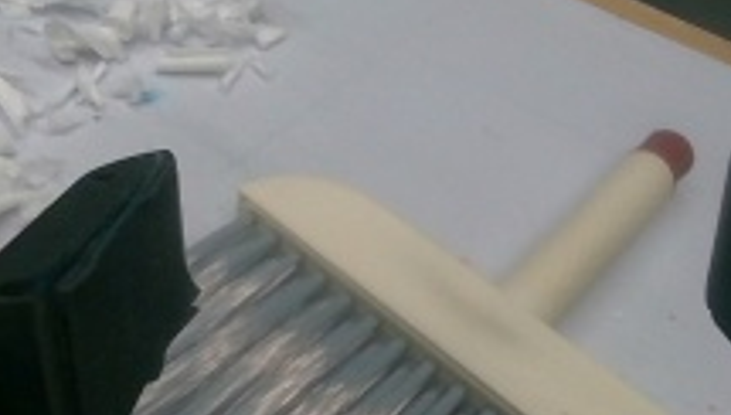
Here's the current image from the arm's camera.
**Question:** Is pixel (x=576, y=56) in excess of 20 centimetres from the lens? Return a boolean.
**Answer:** True

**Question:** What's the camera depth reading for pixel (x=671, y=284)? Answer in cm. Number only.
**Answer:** 26.3

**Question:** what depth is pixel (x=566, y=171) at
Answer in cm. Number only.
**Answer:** 30.1

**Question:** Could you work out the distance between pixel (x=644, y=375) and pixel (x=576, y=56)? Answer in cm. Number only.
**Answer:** 20.7

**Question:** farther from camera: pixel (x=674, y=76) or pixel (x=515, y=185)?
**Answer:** pixel (x=674, y=76)

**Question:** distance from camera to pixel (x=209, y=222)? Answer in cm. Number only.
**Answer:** 23.3

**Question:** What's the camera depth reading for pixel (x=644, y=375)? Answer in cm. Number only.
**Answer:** 22.8

